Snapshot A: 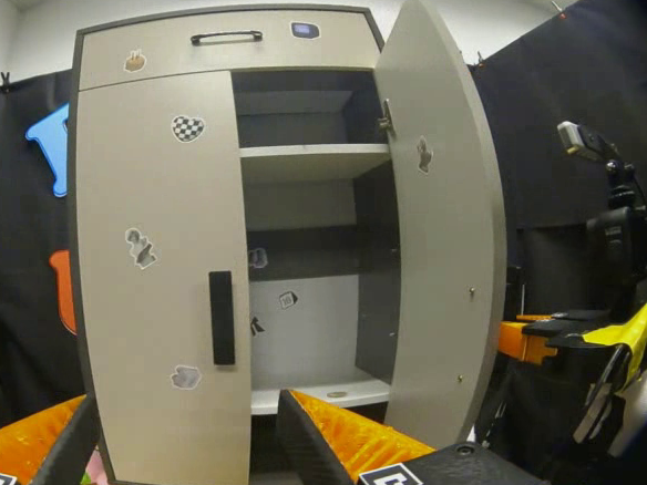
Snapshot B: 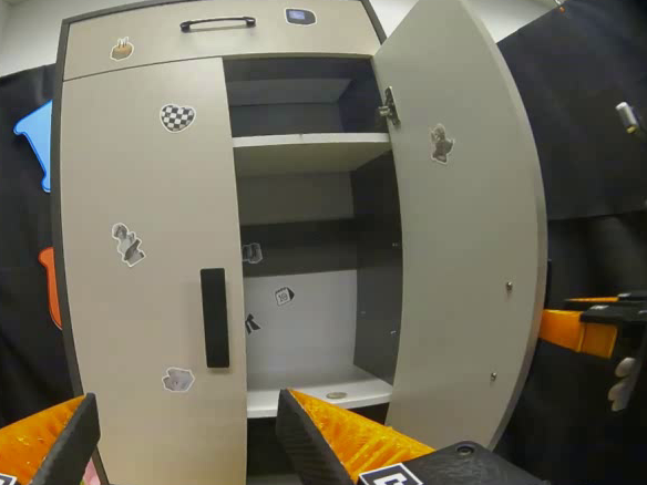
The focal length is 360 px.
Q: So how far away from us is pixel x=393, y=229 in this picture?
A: around 54.6 cm
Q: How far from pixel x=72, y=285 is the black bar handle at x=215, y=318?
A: around 20.1 cm
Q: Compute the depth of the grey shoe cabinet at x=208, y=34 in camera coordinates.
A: around 41.5 cm
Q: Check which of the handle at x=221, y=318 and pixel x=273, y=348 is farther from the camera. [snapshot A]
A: pixel x=273, y=348
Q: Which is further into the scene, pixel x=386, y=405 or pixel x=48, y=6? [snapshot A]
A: pixel x=48, y=6
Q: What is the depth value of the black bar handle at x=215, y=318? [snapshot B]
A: around 39.7 cm
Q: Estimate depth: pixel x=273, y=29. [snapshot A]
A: around 46.8 cm
